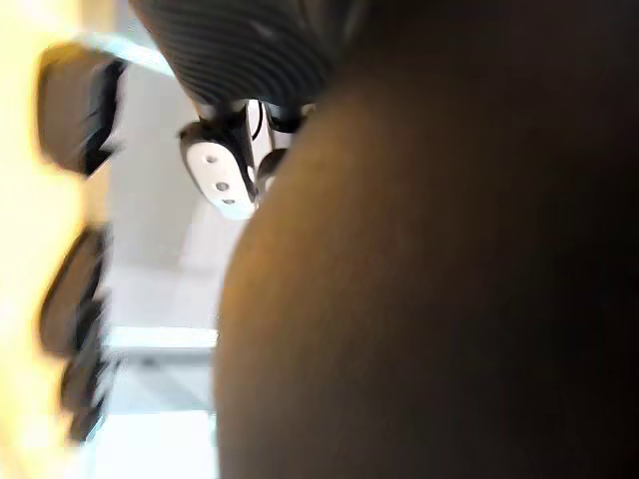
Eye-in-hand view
- From where this photo was taken, how far away is the housing at (x=450, y=250)? In cm, please. Answer in a sentence.
- The housing at (x=450, y=250) is at a depth of 4.4 cm.
- How far is point (x=187, y=145) from me, looking through this camera? In cm, please. Answer in a sentence.
- In this image, the depth of point (x=187, y=145) is roughly 9.7 cm.
- Camera-wise, point (x=273, y=158) or point (x=290, y=262), which is closer? Answer in a sentence.
- Of point (x=290, y=262) and point (x=273, y=158), the one nearer the lens is point (x=290, y=262).
- Give the depth of point (x=330, y=311) relative to the camera. In cm, please. Answer in a sentence.
- Looking through the camera, point (x=330, y=311) is about 5.3 cm away.
- In this picture, how far from the camera is point (x=241, y=138)? In cm, please. Answer in a sentence.
- From the lens, point (x=241, y=138) is about 9.7 cm away.
- What is the distance between the camera and point (x=515, y=51)? In cm, please. Answer in a sentence.
- Point (x=515, y=51) lies at roughly 4.3 cm from the camera.
- How far does point (x=501, y=387) lie from the point of view of this shot? In cm, please. Answer in a sentence.
- From the viewpoint of this photo, point (x=501, y=387) is 3.9 cm away.
- Estimate the true distance between the housing at (x=450, y=250) and point (x=187, y=145). In cm, please. Answer in a sentence.
- A string stretched from the housing at (x=450, y=250) to point (x=187, y=145) would measure 9.0 cm.
